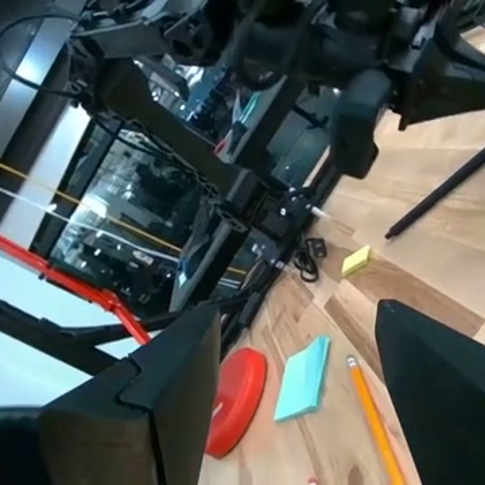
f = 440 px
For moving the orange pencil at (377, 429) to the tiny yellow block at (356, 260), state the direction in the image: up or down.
up
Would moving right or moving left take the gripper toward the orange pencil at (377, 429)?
right
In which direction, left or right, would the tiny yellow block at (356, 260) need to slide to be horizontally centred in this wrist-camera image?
left
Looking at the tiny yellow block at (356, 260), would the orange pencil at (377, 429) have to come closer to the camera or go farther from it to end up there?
farther
